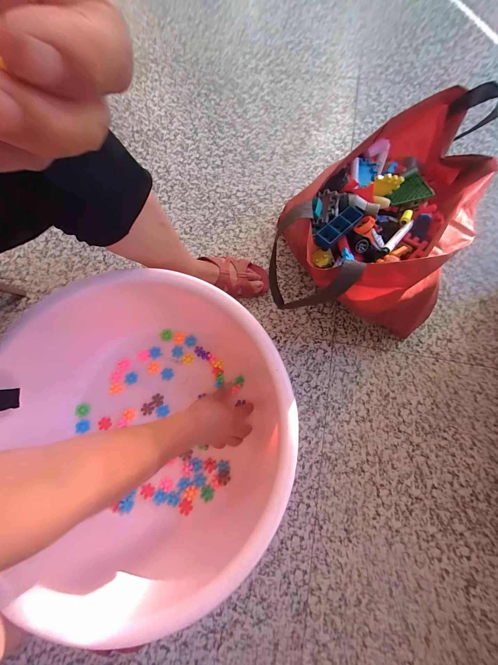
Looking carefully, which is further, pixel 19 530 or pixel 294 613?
pixel 294 613

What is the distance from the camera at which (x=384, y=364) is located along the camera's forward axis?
54.2 cm

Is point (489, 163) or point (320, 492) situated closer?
point (489, 163)

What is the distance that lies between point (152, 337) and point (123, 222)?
258 mm

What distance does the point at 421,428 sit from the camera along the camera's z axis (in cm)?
50.7

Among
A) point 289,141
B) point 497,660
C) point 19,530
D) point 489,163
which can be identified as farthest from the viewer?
point 289,141

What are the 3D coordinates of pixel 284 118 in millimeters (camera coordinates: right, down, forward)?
(102, -608, 709)

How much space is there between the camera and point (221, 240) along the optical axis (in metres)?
0.62

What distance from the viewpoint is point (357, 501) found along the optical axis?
0.48 meters

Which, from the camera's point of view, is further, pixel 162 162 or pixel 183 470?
pixel 162 162

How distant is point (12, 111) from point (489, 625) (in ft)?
2.71

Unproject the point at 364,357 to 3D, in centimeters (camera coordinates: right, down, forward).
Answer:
(25.3, 5.5, 54.4)

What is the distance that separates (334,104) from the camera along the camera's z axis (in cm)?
71.5

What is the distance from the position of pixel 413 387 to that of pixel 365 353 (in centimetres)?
11.8

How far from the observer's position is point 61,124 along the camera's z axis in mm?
71

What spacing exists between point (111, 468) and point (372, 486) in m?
0.47

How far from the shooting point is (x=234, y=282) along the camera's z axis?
53.8cm

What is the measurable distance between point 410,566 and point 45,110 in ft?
2.33

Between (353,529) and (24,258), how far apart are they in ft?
3.09

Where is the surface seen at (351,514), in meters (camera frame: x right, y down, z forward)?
(0.194, 0.345, 0.473)

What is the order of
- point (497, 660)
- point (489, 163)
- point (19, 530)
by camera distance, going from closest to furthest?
point (19, 530) → point (489, 163) → point (497, 660)

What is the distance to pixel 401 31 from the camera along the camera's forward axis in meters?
0.77

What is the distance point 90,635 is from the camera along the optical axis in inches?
11.85
